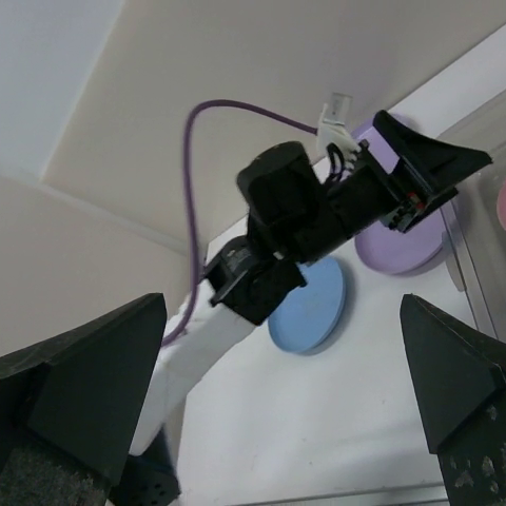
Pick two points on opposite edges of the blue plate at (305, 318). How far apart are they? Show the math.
Real size ≈ 19.1 cm
Edges: (284, 350), (337, 264)
Apparent size = √((337 − 284)² + (350 − 264)²) = 101 px
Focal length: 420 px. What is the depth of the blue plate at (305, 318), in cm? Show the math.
Depth = focal length × real size / apparent size = 420 × 19.1 / 101 = 79.4 cm
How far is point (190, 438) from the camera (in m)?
0.901
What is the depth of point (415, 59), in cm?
80.5
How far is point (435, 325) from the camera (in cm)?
11.2
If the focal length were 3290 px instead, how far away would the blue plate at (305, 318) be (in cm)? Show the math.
Depth = focal length × real size / apparent size = 3290 × 19.1 / 101 = 622.2 cm
